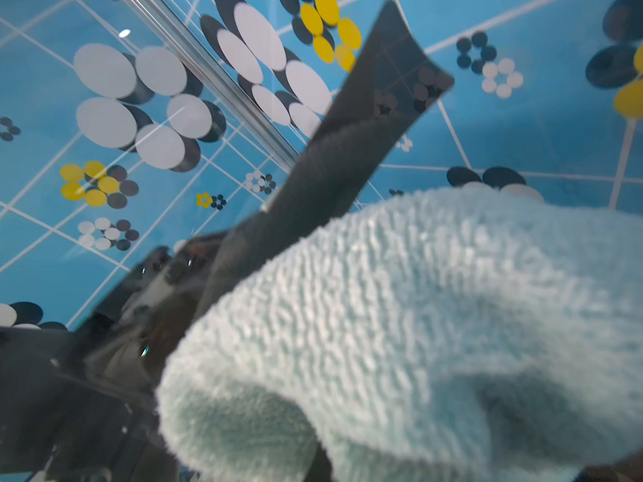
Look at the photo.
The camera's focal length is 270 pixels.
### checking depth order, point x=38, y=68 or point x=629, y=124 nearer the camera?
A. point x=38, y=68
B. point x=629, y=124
B

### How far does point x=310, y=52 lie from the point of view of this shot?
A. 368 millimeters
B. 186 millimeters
A

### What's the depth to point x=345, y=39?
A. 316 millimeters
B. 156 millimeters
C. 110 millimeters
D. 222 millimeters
A

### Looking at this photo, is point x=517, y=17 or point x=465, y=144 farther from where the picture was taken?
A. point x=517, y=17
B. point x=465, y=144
B

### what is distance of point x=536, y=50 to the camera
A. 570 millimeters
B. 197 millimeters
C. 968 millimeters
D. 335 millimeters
B

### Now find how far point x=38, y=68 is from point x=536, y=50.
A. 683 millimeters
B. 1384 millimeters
A

